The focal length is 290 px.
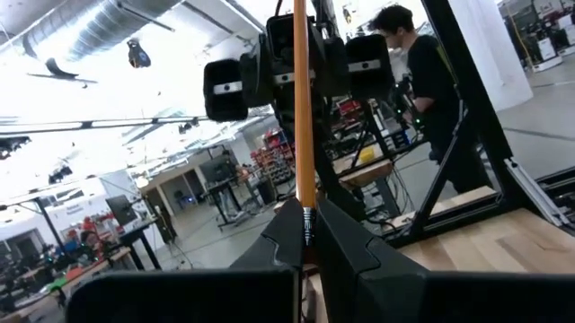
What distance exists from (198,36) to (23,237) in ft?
10.324

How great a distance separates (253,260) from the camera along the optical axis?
0.203ft

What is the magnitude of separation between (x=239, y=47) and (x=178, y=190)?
8.582 feet

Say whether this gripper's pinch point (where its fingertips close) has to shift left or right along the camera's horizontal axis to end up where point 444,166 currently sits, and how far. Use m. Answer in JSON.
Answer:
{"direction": "right", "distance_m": 0.325}

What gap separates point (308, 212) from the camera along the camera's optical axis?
9.5 cm

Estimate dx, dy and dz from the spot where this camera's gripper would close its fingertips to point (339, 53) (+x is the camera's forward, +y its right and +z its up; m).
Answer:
(0.167, 0.037, 0.125)

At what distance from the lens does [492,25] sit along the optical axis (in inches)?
146.39

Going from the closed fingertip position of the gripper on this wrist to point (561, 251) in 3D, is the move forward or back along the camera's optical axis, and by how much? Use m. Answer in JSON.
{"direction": "forward", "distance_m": 0.340}

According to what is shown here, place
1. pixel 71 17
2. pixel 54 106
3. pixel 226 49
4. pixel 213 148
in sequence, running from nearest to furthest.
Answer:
pixel 71 17
pixel 54 106
pixel 226 49
pixel 213 148

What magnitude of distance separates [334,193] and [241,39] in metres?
4.670

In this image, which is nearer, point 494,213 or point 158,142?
point 494,213

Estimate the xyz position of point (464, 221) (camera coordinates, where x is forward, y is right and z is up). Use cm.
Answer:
(64.2, 39.0, -12.7)

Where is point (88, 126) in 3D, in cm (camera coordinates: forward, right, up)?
(343.4, -239.4, 45.2)

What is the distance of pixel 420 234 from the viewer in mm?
669

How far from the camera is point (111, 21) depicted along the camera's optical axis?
2348mm

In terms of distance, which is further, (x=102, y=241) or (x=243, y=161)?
(x=243, y=161)

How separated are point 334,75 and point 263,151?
5145 millimetres

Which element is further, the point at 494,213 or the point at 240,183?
the point at 240,183

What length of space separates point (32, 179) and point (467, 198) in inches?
183.64

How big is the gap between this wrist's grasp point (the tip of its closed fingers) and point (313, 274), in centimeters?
69.1

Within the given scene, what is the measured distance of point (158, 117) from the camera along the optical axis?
4.651 meters

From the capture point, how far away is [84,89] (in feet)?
10.716

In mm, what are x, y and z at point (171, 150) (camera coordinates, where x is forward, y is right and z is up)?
(4979, -2028, 235)

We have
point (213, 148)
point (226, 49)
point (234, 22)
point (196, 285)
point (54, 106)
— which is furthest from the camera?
point (213, 148)

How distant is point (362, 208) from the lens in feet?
2.342

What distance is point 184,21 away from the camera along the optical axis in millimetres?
3540

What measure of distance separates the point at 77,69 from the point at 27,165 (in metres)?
1.752
